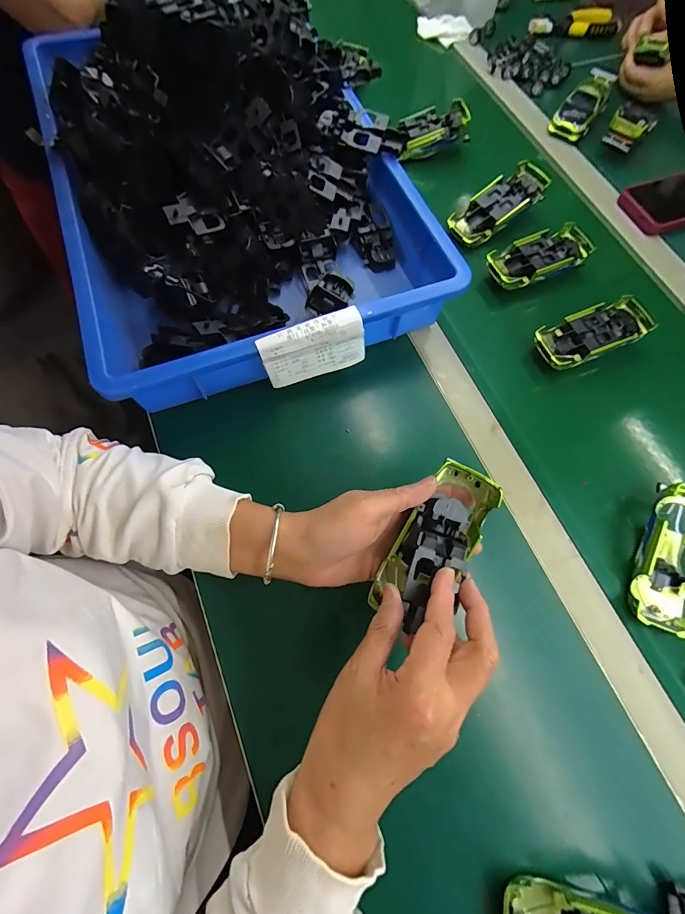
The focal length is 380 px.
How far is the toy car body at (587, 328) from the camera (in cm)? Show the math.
Edges: (540, 354), (646, 310)
Physical span ≈ 13.4 cm
Span in pixels = √((646 − 540)² + (354 − 310)²) = 115 px
Distance from the camera = focal length × physical span / span in pixels = 380 × 13.4 / 115 = 44.3 cm
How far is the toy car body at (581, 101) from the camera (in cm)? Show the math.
Edges: (606, 71), (559, 139)
Physical span ≈ 12.8 cm
Span in pixels = √((606 − 559)² + (139 − 71)²) = 83 px
Distance from the camera = focal length × physical span / span in pixels = 380 × 12.8 / 83 = 58.6 cm
